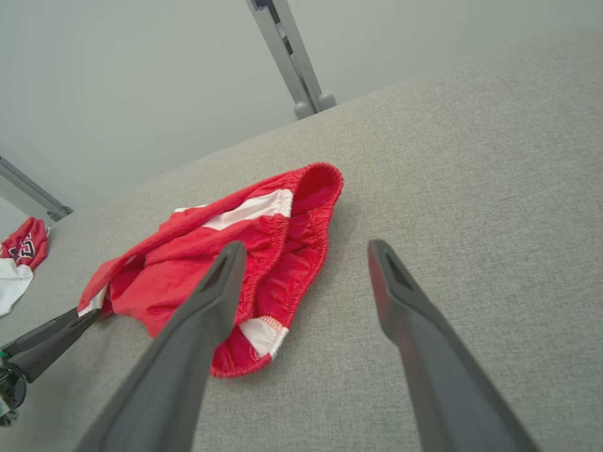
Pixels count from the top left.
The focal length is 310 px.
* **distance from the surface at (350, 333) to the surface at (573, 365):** 13 cm
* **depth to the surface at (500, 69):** 36 cm
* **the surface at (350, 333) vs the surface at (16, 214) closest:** The surface at (350, 333)
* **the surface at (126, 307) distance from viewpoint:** 27 cm
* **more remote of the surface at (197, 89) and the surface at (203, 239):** The surface at (197, 89)
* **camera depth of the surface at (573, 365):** 17 cm
